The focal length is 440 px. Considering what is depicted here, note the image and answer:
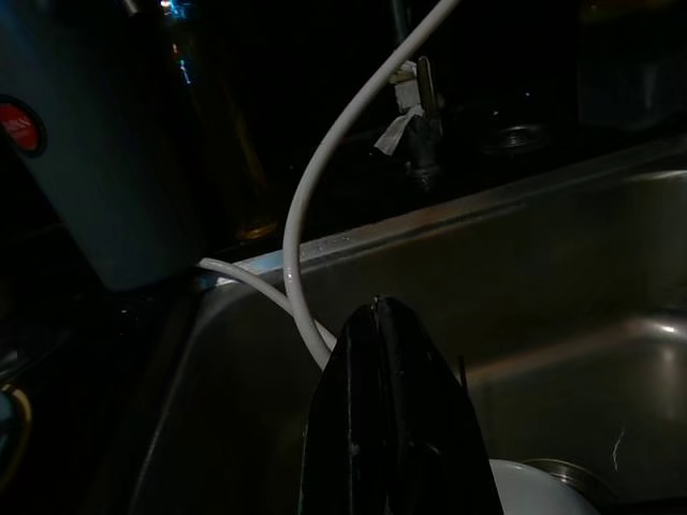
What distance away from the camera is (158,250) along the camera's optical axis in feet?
1.25

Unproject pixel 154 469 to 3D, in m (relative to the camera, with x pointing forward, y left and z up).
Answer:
(0.247, 0.109, -0.126)

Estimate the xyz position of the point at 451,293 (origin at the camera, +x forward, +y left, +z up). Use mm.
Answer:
(436, -110, -43)

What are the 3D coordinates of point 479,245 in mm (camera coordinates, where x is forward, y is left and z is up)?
(421, -133, 6)

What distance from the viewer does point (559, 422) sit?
15.90 inches

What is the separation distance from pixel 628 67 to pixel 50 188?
1.735ft

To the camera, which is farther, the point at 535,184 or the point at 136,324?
the point at 535,184

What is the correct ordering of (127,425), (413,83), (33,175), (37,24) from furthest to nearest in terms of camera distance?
(413,83) > (33,175) > (37,24) > (127,425)

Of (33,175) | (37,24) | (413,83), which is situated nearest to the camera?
(37,24)

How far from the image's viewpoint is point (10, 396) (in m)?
0.23

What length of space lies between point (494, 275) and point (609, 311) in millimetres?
137

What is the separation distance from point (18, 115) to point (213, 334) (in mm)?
221

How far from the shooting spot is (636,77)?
40.8 centimetres

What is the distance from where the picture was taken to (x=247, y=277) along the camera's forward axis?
402mm

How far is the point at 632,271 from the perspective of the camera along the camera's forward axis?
432mm

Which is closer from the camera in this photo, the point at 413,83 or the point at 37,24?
the point at 37,24

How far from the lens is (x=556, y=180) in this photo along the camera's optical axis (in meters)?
0.42

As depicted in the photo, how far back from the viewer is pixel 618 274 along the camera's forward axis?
43.6 centimetres

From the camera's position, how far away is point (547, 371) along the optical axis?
44.4 cm

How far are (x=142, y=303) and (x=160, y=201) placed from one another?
89 millimetres

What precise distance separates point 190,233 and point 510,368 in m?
0.35

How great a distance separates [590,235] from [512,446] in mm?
216

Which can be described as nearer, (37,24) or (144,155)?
(37,24)
